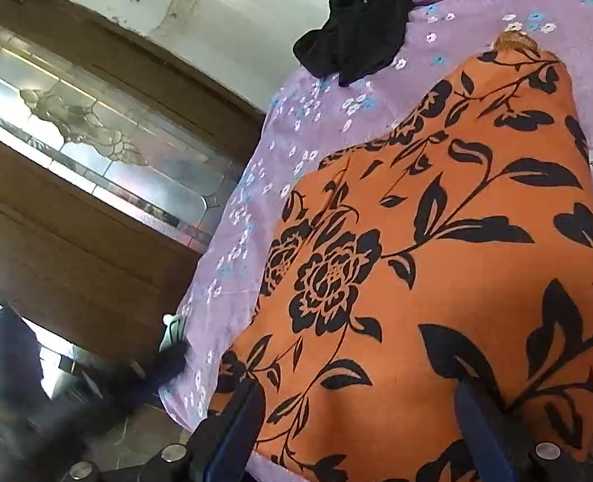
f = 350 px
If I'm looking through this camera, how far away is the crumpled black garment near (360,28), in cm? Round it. around 46 cm
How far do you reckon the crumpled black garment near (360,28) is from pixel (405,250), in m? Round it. around 0.47 m
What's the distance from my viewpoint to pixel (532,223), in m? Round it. around 0.10 m
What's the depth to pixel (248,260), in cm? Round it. around 43 cm
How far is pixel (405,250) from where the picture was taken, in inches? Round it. around 5 in
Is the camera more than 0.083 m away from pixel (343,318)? yes
